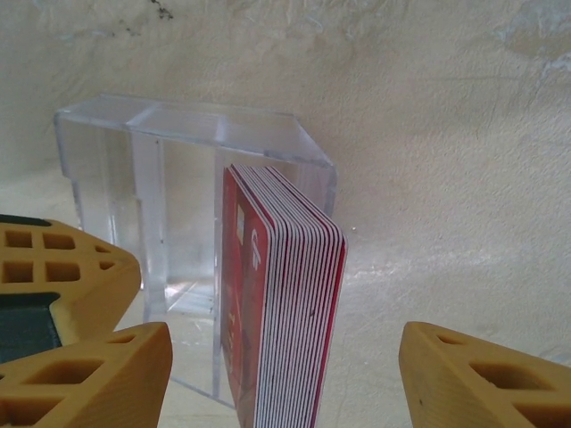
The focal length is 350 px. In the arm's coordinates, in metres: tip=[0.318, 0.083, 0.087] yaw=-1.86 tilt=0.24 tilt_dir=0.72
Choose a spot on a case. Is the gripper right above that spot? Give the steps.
Case: at (144, 160)
Spot straight below the gripper: (286, 338)
Offset right in the picture ≈ -0.086 m
Offset up in the picture ≈ 0.030 m
Picture right, in the arm's axes = (cos(yaw), sin(yaw)) = (cos(-1.86), sin(-1.86)) = (-0.285, -0.958)
Picture up, in the arm's axes = (-sin(yaw), cos(yaw)) = (0.958, -0.285)
Move = offset right × picture right + offset up × picture up = -0.086 × (-0.285, -0.958) + 0.030 × (0.958, -0.285) = (0.053, 0.074) m
Target = tip + move = (0.318, 0.083) + (0.053, 0.074) = (0.371, 0.157) m
Length of the move = √(0.053² + 0.074²) = 0.091 m
Lined up (within 0.02 m)? 0.091 ≥ 0.02, so no
